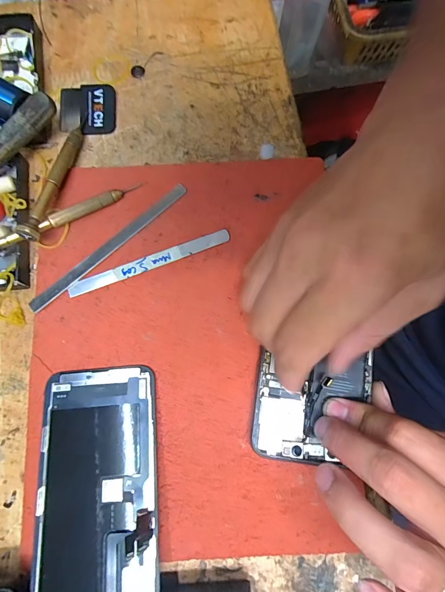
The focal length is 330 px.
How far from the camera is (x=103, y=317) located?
0.22m

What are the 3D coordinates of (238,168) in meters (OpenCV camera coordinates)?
(0.011, -0.092, 0.237)

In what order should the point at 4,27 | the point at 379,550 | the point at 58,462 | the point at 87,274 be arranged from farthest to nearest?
the point at 4,27 → the point at 87,274 → the point at 58,462 → the point at 379,550

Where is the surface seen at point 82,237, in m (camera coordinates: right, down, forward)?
(-0.096, -0.041, 0.227)

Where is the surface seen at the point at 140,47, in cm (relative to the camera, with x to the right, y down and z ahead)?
(-6.6, -19.9, 26.2)

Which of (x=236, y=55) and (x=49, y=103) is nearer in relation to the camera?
(x=49, y=103)

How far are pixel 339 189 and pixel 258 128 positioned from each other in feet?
0.45

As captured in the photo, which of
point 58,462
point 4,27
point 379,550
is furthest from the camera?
point 4,27

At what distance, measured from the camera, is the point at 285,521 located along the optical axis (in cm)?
19.5

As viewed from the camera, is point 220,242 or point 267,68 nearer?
point 220,242

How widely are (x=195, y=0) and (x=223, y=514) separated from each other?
383 mm

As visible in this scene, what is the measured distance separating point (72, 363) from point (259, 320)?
0.13 metres

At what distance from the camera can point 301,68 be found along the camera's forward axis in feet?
1.46

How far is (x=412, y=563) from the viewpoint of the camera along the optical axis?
0.13 meters

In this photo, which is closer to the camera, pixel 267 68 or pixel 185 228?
pixel 185 228

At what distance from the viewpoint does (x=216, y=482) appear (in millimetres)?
199

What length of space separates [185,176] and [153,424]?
0.556 feet

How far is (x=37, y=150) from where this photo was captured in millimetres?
244

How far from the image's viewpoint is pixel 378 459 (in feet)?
0.50

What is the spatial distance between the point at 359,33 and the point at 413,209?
406 millimetres

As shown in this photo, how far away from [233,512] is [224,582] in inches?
1.51

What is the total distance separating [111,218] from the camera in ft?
0.75

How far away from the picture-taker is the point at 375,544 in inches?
5.33
